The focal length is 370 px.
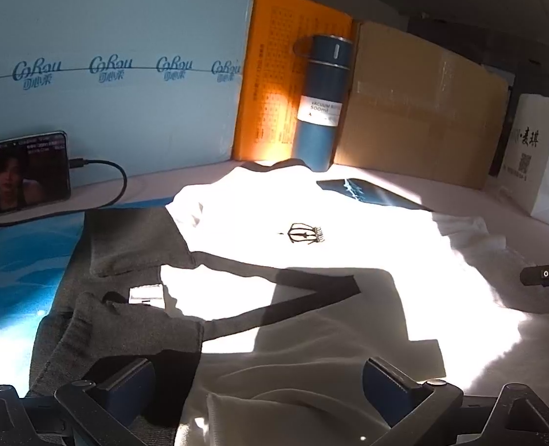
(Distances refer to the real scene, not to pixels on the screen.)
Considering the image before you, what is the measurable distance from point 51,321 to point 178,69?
1.183 feet

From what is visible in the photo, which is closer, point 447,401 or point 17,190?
point 447,401

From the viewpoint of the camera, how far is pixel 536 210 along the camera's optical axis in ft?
2.065

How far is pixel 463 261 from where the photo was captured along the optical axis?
1.092 feet

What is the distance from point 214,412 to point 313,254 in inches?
7.14

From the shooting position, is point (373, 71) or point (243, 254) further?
point (373, 71)

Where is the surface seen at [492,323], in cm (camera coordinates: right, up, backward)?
(16.7, -7.0, -23.6)

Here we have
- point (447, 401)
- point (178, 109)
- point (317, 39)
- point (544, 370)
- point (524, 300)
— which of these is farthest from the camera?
point (317, 39)

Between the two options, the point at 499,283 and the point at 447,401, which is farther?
the point at 499,283

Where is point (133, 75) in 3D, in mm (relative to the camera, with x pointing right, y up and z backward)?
(-158, 175, -380)

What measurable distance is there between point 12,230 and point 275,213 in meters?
0.247

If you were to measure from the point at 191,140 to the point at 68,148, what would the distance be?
17.6cm

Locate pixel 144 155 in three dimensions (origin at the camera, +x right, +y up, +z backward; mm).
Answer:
(-160, 88, -435)

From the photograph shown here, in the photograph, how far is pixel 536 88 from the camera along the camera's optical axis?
472.3 cm

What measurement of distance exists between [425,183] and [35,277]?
66.6cm

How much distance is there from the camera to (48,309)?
185mm

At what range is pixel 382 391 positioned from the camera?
4.44 inches

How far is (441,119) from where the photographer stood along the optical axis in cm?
66.8

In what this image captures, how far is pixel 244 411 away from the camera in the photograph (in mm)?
129

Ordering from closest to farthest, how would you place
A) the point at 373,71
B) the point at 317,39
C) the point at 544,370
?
1. the point at 544,370
2. the point at 317,39
3. the point at 373,71

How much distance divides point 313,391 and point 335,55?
48.6cm

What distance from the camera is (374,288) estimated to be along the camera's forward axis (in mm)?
250

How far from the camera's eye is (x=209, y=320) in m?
0.195
